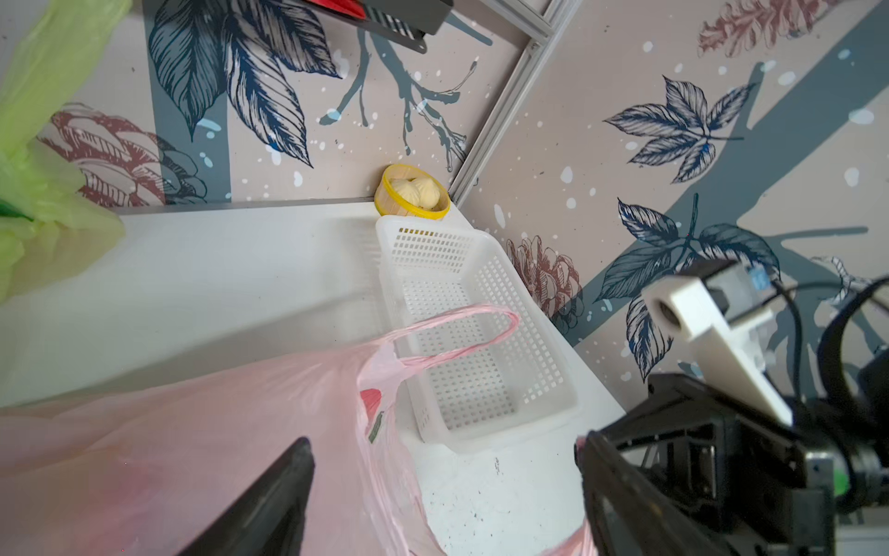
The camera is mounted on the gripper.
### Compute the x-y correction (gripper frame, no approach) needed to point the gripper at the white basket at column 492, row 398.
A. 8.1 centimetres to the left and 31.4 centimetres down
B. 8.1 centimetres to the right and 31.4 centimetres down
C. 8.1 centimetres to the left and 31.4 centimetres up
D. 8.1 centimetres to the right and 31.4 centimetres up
B

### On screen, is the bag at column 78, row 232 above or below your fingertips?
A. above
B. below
A

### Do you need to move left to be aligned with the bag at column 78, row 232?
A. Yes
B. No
A

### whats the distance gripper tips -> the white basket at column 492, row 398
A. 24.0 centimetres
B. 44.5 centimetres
B

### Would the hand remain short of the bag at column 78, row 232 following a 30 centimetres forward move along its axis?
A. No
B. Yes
A

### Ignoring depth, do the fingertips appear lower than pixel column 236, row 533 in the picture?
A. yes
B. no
B

